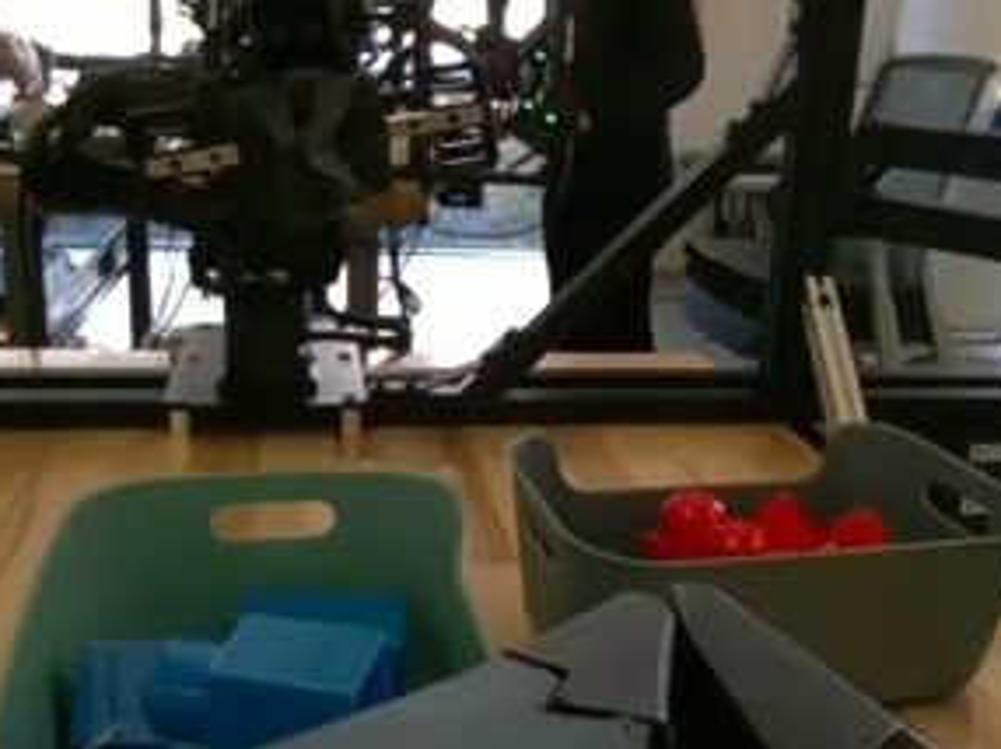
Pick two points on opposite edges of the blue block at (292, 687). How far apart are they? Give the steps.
Physical size ~ 4.8 cm
Edge pixels: (208, 687), (372, 687)
Apparent size = 372 - 208 = 164 px
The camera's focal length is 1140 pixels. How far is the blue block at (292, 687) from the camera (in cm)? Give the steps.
Depth = focal length * physical size / apparent size = 1140 * 4.8 / 164 = 33.4 cm
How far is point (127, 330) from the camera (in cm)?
298.4
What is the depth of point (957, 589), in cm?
44.3
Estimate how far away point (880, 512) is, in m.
0.561
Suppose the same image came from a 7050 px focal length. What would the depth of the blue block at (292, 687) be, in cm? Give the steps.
Depth = focal length * physical size / apparent size = 7050 * 4.8 / 164 = 206.3 cm
